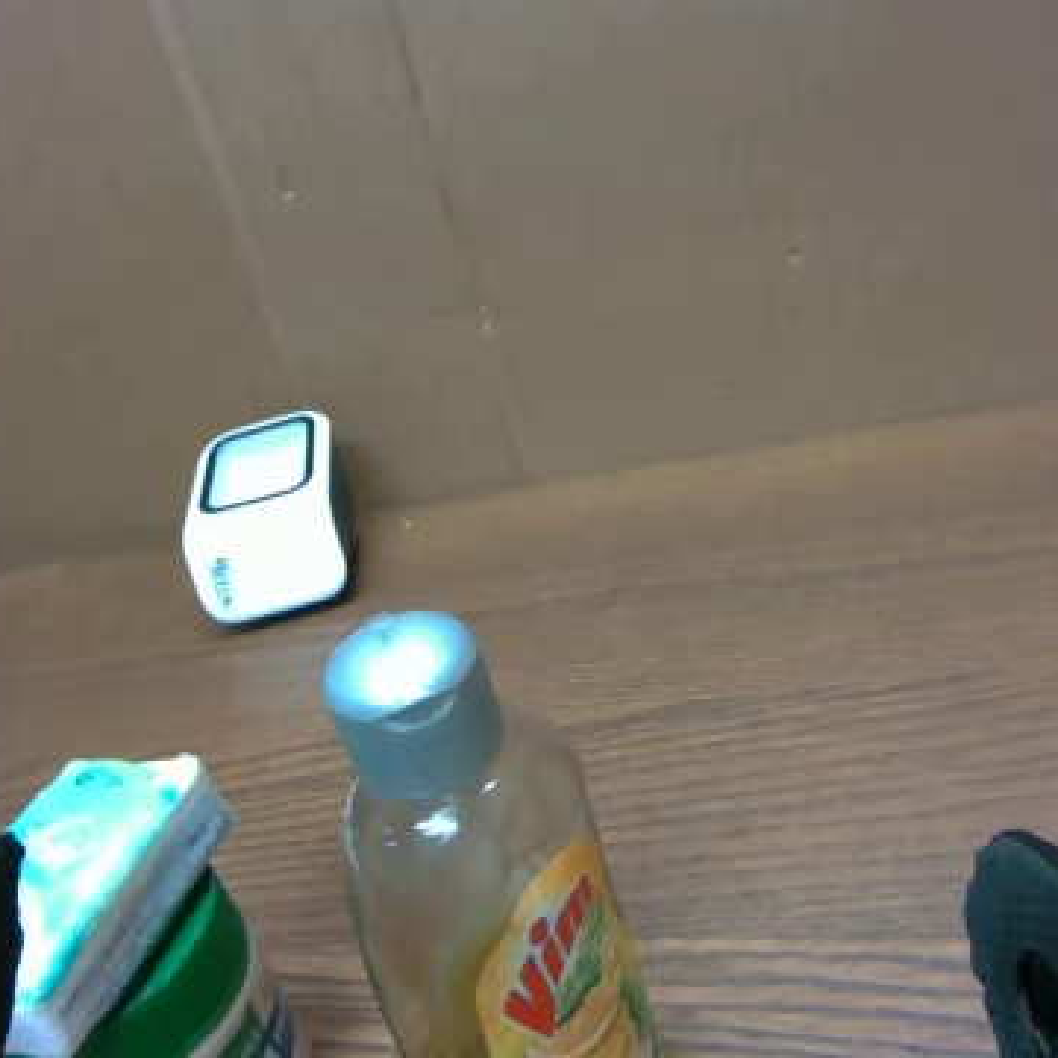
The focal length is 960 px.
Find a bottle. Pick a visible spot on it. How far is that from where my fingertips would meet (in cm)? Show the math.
Where the fingertips would meet: at (512, 874), depth ≈ 9.5 cm
Bottle: at (480, 894), depth ≈ 18.6 cm
Forward = object depth − fingertip depth = 18.6 − 9.5 = 9.1 cm
Right of the fingertips ≈ -0.7 cm
Down from the fingertips ≈ 3.7 cm
Distance = √(forward² + right² + down²) = √(9.1² + (-0.7)² + 3.7²) = 9.8 cm
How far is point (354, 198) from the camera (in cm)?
58.9
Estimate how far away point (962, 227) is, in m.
0.529
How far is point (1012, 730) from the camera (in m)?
0.343
